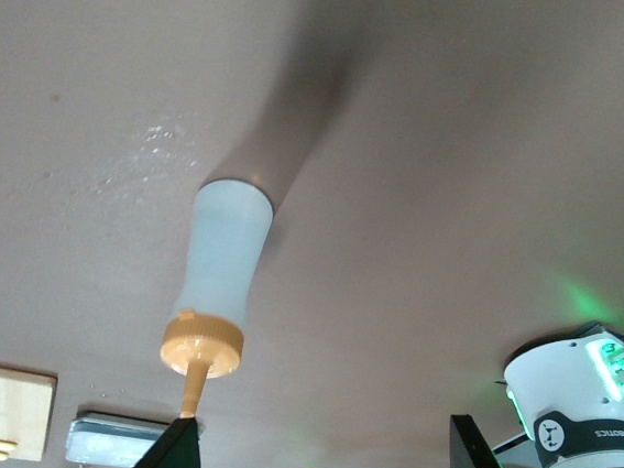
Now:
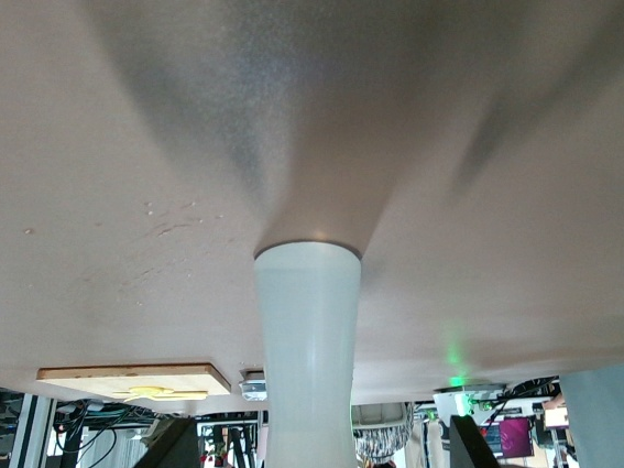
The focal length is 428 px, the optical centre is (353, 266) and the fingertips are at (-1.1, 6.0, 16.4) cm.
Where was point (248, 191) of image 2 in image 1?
[229, 116]
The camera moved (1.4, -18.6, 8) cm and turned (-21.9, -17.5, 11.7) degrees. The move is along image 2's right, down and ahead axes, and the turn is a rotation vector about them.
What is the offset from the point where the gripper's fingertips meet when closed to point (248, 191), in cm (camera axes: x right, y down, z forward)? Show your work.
In image 1: (229, 116)
Lens distortion: small
Corrected for the turn = (229, 116) rotated by (21.9, 17.5, -11.7) degrees = (301, -69)
Disparity in y = -69 − 191 = -260 px
Pixels from centre = -69 − 266 = -335 px
Depth = (focal length × move down − pixels from centre × move ahead) ÷ disparity = (428 × (-18.6) − (-335) × 8) ÷ (-260) = (-7960.8 − (-2680)) ÷ (-260) = -5280.8 ÷ (-260) = 20.3 cm
Right of the camera = (x − centre x) × depth ÷ focal length = (248 − 353) × 20.3 ÷ 428 = -5.0 cm
Down from the camera = (y − centre y) × depth ÷ focal length = (191 − 266) × 20.3 ÷ 428 = -3.6 cm
From the fingertips = (right, down, depth) − fingertips = (-5.0, -3.6, 20.3) − (-1.1, 6.0, 16.4) = (-3.9, -9.6, 3.9) cm
Between the fingers? no
